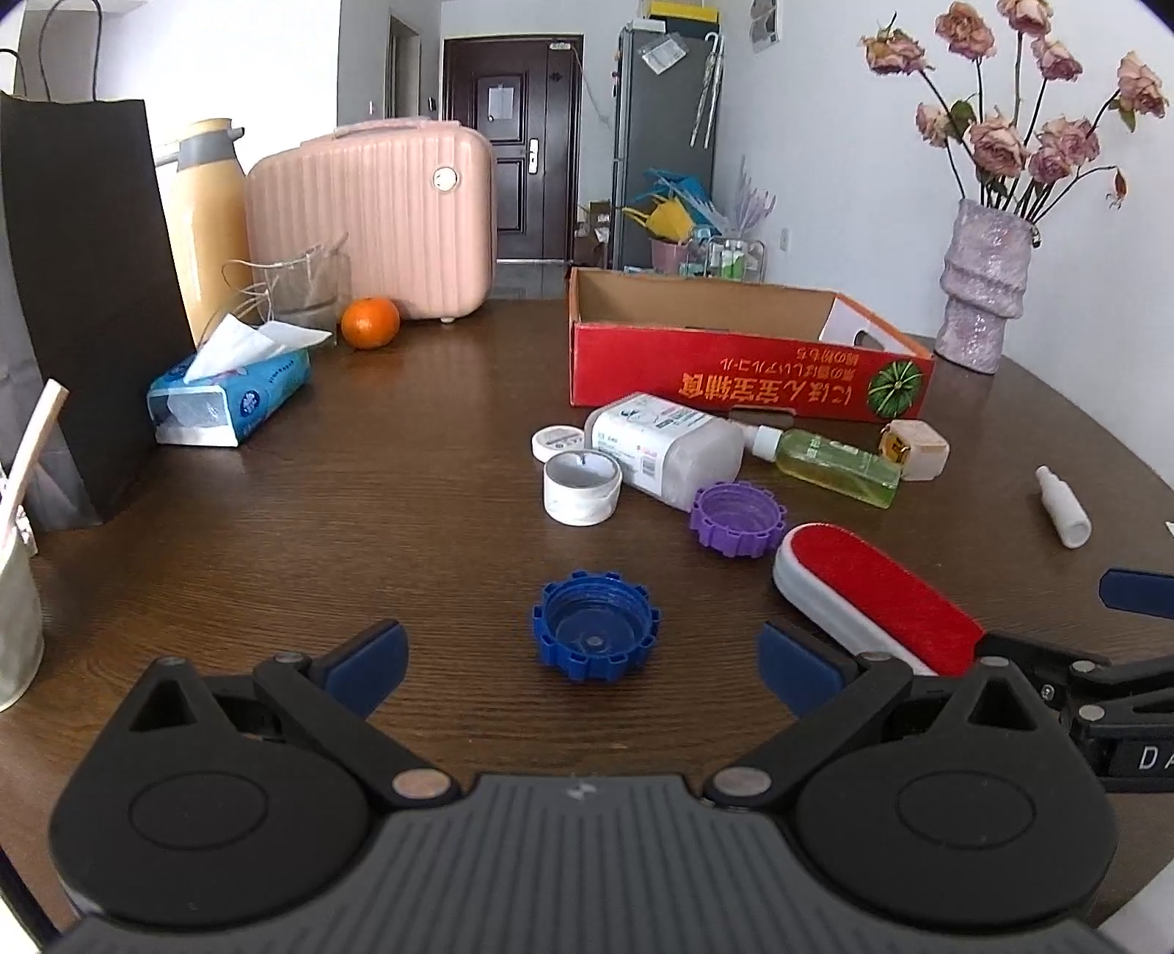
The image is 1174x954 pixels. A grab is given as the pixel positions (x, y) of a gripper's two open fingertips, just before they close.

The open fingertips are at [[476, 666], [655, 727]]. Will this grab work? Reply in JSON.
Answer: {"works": false, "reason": "slips"}

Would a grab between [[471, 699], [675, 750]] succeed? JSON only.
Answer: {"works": false, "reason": "misses"}

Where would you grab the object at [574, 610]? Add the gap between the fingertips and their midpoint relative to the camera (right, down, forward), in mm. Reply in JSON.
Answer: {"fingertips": [[510, 630], [681, 642]], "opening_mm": 77, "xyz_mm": [5, 66, 239]}

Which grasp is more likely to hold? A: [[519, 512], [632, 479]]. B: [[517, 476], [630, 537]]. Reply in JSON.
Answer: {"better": "B", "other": "blocked"}

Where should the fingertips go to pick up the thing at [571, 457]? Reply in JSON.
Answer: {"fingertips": [[532, 504], [631, 507]]}

